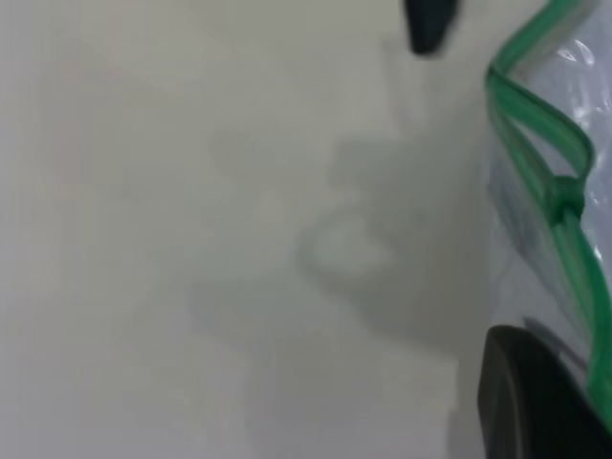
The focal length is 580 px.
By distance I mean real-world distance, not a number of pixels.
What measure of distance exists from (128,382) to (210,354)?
36 mm

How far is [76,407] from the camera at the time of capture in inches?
9.57

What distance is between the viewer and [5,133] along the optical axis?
31.0 centimetres

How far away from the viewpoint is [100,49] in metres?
0.316

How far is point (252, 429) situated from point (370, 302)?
66 millimetres

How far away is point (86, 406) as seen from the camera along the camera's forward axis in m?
0.242

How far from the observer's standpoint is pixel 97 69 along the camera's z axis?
0.311m

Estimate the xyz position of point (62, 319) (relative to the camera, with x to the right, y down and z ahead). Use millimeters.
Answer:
(-110, 37, 260)

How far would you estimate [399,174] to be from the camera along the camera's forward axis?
0.247m

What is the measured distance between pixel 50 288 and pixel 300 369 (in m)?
0.125

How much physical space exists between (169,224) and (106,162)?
2.04 inches

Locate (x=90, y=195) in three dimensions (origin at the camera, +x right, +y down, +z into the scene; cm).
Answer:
(-10.6, -2.0, 28.2)

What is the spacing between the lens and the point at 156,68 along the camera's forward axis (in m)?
0.301

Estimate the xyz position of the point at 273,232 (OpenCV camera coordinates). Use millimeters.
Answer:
(-17, -2, 251)

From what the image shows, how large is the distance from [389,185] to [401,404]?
0.089 metres

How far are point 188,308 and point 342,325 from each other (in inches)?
2.63

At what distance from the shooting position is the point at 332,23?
0.285 metres

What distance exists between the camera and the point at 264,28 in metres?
0.294
